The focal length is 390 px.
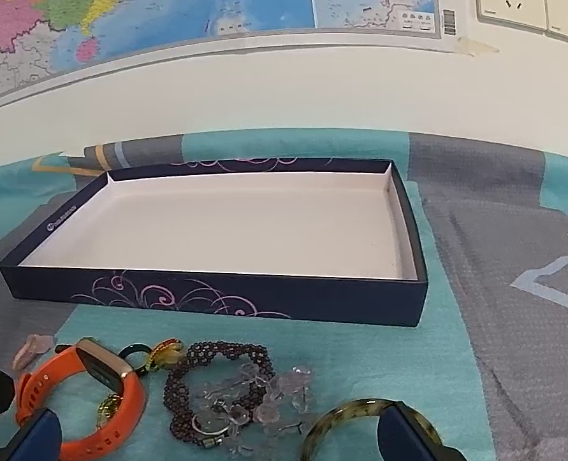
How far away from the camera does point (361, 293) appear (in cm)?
20.2

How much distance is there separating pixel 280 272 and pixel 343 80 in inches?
9.78

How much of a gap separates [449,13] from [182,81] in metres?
0.31

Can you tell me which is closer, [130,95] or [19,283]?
[19,283]

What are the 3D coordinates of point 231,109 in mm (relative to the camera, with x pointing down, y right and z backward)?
(-140, -55, -433)

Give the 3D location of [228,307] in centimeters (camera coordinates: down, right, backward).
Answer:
(4.4, -3.2, -22.1)

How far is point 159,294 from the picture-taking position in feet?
0.74

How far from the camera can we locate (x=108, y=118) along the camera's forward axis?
453 mm

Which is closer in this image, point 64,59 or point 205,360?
point 205,360

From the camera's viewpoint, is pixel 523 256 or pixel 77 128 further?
pixel 77 128

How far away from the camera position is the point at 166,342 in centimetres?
18.5

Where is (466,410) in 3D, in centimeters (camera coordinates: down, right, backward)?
(7.9, 9.0, -15.6)

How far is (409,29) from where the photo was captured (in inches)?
14.34

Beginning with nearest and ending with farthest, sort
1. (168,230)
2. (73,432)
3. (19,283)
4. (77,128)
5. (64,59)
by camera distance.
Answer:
(73,432) → (19,283) → (168,230) → (64,59) → (77,128)

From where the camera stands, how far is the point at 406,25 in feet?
1.19

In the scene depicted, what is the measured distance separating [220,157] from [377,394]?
1.080ft

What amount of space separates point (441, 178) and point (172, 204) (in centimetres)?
28.5

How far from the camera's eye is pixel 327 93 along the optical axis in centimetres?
41.0

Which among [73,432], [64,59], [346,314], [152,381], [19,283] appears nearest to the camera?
[73,432]

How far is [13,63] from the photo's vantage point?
0.42 m

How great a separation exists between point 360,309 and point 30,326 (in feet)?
0.71

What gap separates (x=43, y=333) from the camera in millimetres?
216

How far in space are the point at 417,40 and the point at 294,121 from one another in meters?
0.17
